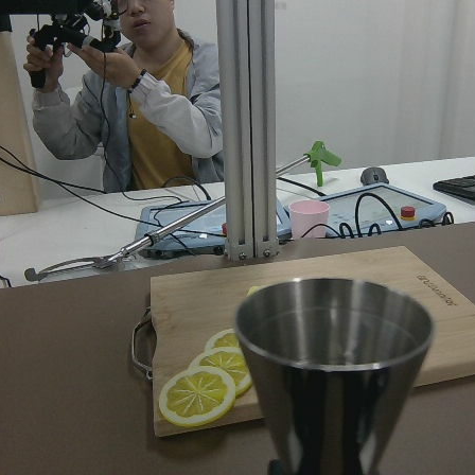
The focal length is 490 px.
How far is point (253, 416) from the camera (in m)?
0.385
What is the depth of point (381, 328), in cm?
16.8
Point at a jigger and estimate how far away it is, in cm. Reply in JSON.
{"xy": [334, 348], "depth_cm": 17.4}
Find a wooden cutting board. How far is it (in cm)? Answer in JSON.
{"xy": [195, 304], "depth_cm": 52.0}
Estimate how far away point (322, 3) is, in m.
2.504
